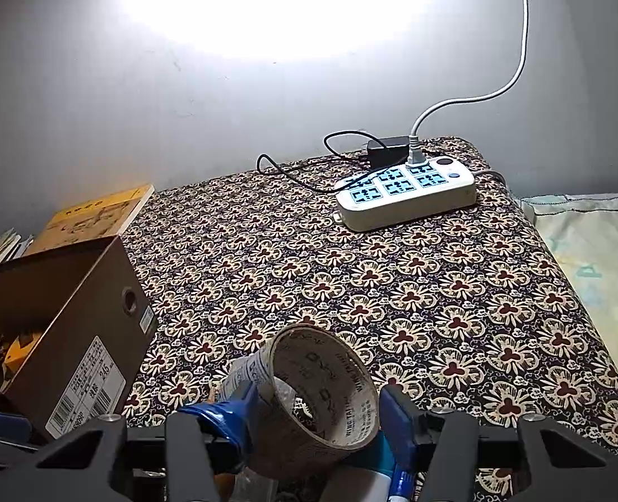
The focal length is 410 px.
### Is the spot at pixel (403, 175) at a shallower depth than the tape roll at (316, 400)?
no

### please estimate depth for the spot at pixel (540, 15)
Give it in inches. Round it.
Along the camera's viewing axis, the spot at pixel (540, 15) is 22 inches out.

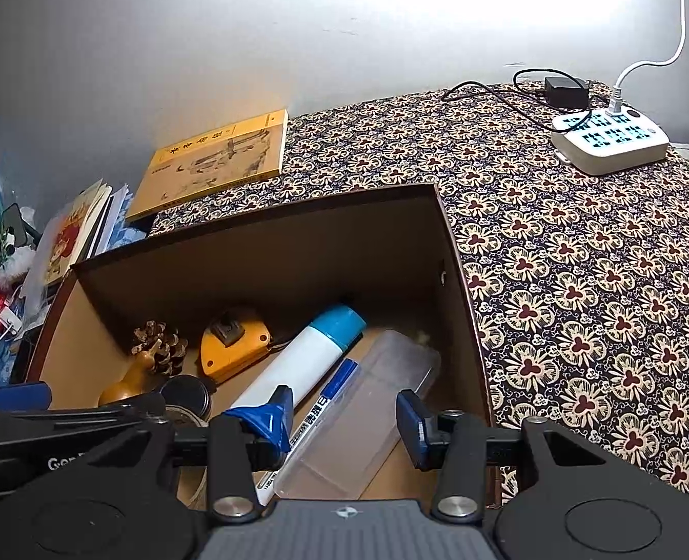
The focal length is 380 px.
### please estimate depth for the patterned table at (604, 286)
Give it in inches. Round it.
Along the camera's viewing axis, the patterned table at (604, 286) is 11 inches out.

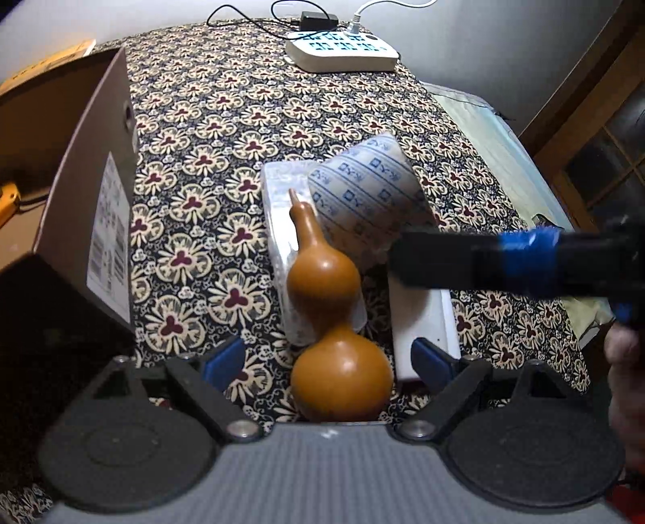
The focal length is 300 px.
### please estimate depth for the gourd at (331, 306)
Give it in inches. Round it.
Along the camera's viewing axis, the gourd at (331, 306) is 6 inches out.

